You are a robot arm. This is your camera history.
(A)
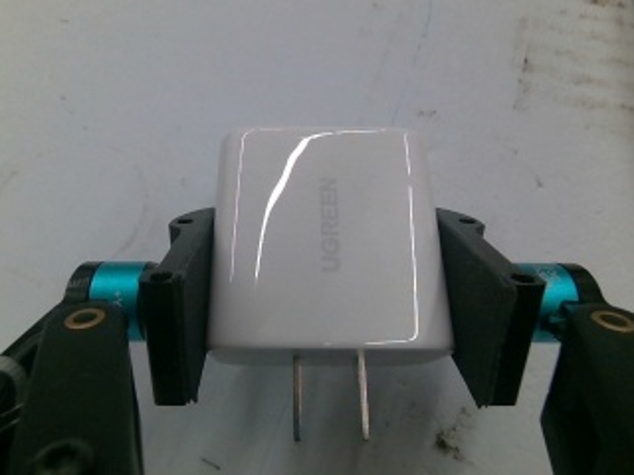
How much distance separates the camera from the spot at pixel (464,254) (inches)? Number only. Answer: 2.9
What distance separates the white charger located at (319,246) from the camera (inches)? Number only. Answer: 3.0
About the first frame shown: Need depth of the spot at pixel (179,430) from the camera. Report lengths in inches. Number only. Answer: 4.2
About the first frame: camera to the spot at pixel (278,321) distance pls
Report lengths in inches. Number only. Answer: 2.8
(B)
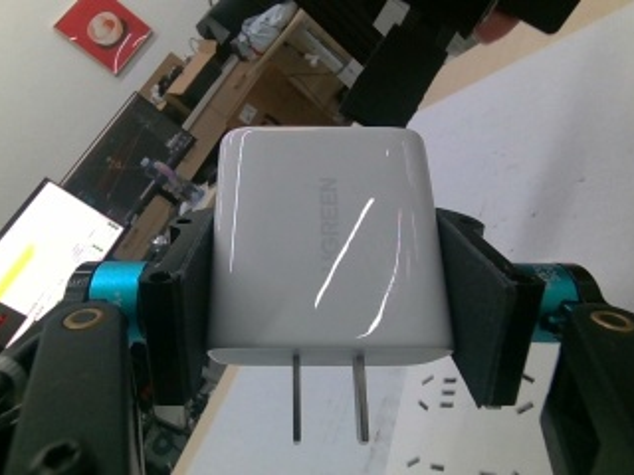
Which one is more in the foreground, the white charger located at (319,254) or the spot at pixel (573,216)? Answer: white charger located at (319,254)
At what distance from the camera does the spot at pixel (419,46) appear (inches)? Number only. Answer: 6.0
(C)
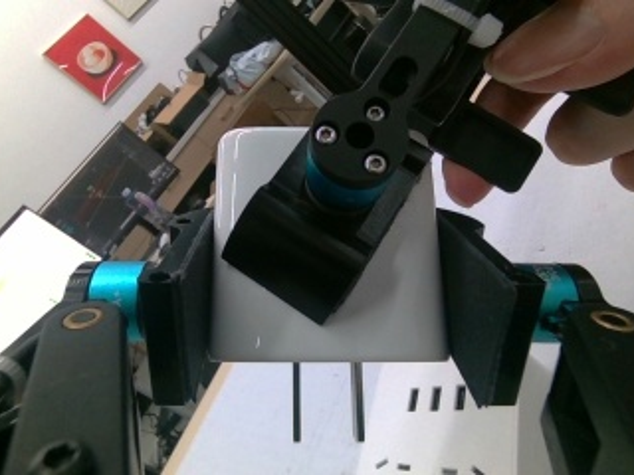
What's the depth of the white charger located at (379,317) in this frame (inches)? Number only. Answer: 3.3
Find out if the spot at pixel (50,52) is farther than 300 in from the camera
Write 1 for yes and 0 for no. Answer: 0
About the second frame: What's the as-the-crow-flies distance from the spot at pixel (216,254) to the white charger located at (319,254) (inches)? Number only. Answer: 0.8
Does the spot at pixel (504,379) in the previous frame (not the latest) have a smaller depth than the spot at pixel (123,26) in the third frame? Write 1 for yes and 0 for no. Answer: 1
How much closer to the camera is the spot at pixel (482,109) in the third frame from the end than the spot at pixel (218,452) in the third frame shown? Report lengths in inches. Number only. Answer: 9.5
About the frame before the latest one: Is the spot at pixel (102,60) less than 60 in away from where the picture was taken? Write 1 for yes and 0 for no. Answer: 0
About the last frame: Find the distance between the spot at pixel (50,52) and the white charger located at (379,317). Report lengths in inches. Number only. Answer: 135.2
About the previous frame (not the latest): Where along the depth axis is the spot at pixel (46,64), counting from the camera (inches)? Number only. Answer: 104.9
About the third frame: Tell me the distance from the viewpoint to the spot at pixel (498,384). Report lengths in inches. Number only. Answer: 2.9
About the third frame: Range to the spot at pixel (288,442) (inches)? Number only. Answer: 13.0
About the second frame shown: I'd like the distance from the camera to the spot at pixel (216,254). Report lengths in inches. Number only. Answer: 3.1
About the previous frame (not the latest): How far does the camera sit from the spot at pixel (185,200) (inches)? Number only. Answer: 65.5
